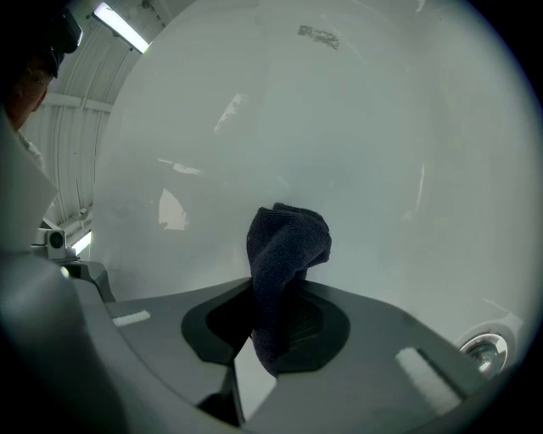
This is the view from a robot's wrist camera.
So how far away from us is the spot at pixel <355, 183> in this picture (inches)? The spot at pixel <355, 183> appears at a camera distance of 4.5 inches.
Please tell me the depth of the spot at pixel <306, 158> as seen from the camera. Use inches. By my estimate, the spot at pixel <306, 158> is 4.7 inches from the camera.
does the camera sit more than 6.8 inches from the spot at pixel <318, 240>
Answer yes or no. no
The spot at pixel <193, 193> is how far from the spot at pixel <301, 185> (inches)? The distance separating the spot at pixel <301, 185> and the spot at pixel <193, 193> is roughly 4.3 inches.
What distance separates the spot at pixel <241, 224> from the spot at pixel <318, 240> (inches)? The spot at pixel <318, 240> lies at a distance from the spot at pixel <241, 224> of about 3.0 inches.
distance from the spot at pixel <306, 158> to the spot at pixel <218, 121> (inches)? The spot at pixel <218, 121> lies at a distance from the spot at pixel <306, 158> of about 4.1 inches.
